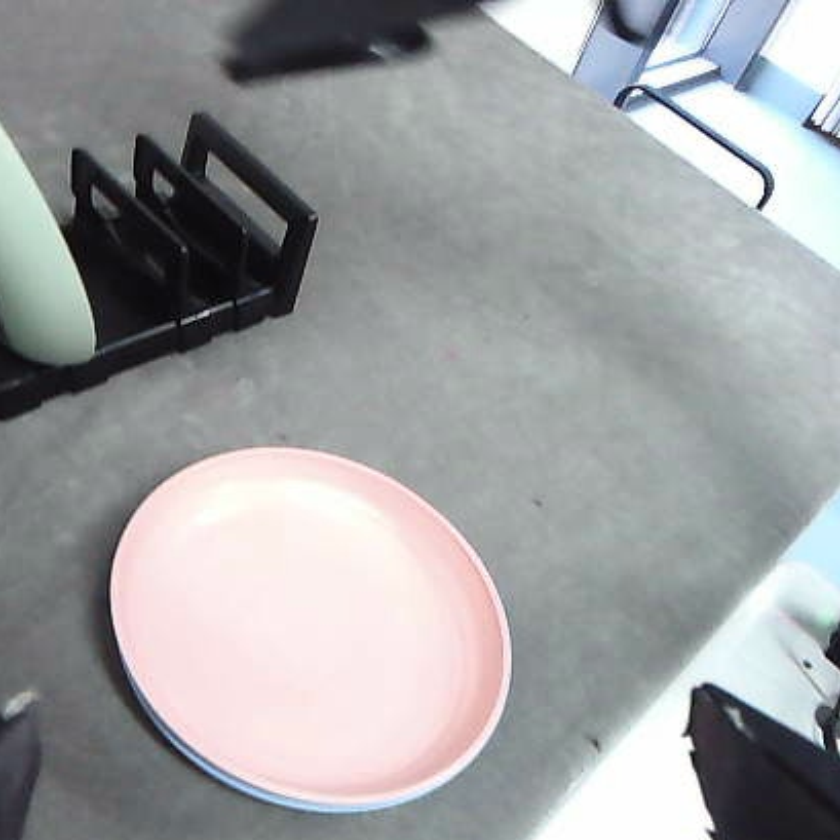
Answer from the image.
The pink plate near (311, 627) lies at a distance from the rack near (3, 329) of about 216 millimetres.
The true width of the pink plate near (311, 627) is 199 millimetres.
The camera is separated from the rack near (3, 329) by 469 millimetres.
